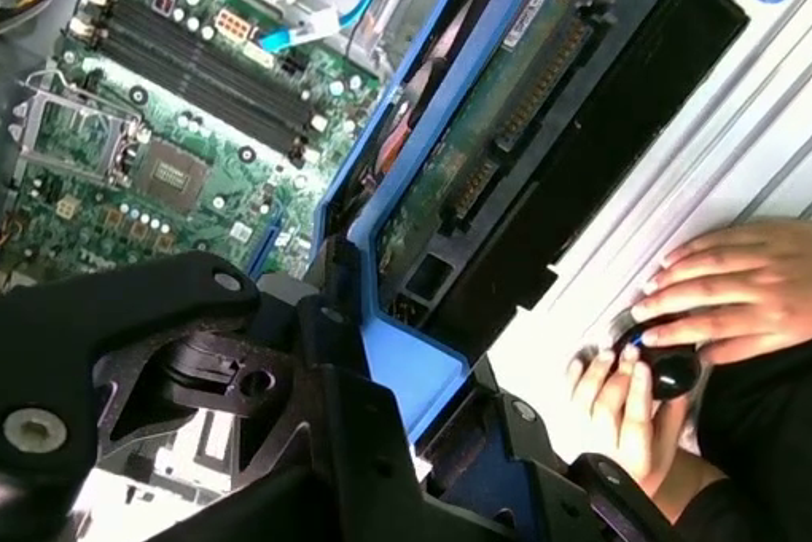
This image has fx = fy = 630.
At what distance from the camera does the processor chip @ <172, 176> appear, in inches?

16.4 in

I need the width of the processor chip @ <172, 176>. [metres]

0.040 m

